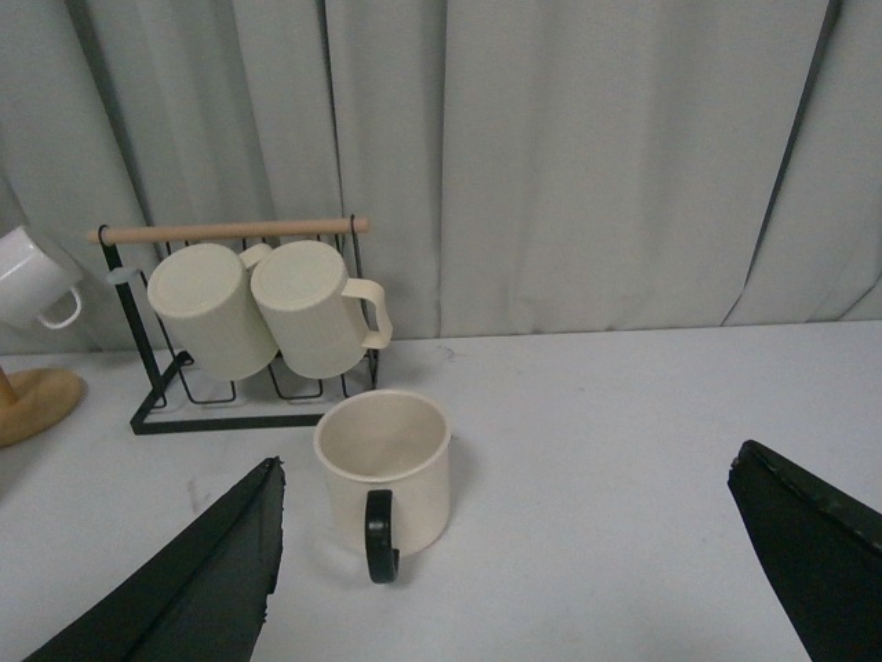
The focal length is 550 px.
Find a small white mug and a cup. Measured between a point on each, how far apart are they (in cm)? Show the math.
Small white mug: pixel (37, 272), depth: about 47.3 cm
Cup: pixel (381, 444), depth: about 43.9 cm
Offset across the image: about 33.5 cm
Depth offset = 47.3 - 43.9 = 3.4 cm
Straight-line distance = sqrt(offset across the image^2 + depth offset^2) = sqrt(33.5^2 + 3.4^2) = 33.7 cm
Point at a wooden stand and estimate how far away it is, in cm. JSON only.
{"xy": [37, 399], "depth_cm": 54.3}
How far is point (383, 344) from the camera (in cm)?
47.5
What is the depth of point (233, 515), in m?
0.082
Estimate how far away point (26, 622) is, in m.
0.349
